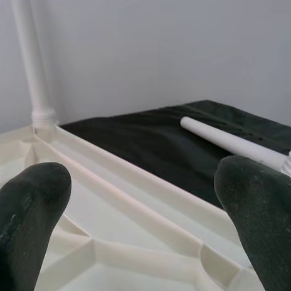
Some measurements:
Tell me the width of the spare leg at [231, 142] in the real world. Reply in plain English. I'd estimate 3.0 centimetres.
